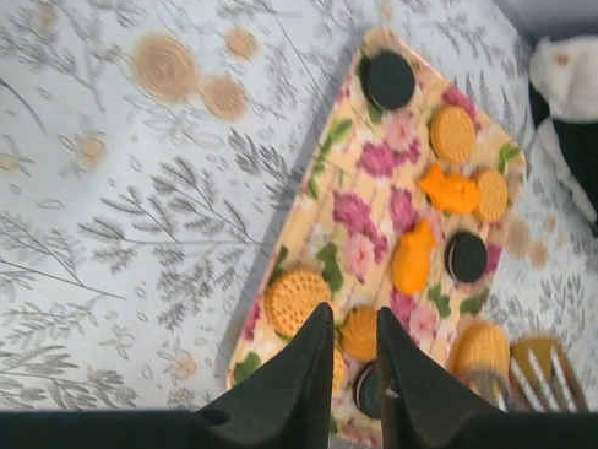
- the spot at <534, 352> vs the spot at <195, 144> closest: the spot at <195, 144>
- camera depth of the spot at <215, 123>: 35.1 centimetres
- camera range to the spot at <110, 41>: 32.1 centimetres
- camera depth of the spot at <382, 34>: 40.2 centimetres
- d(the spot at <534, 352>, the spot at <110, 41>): 45.8 centimetres
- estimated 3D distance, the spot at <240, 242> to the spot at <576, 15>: 38.2 centimetres
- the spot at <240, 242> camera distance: 36.0 centimetres
